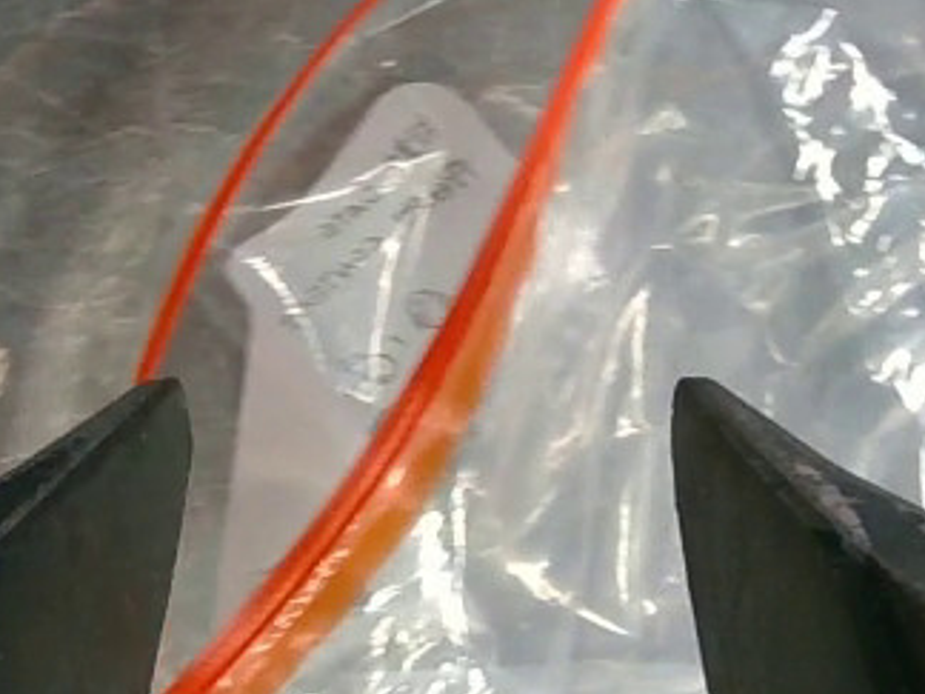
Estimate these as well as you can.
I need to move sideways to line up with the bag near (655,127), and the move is 0.049 m right.
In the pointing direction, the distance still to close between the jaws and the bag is 0.092 m.
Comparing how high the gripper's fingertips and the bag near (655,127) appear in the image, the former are lower.
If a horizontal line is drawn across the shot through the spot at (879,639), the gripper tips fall above it.
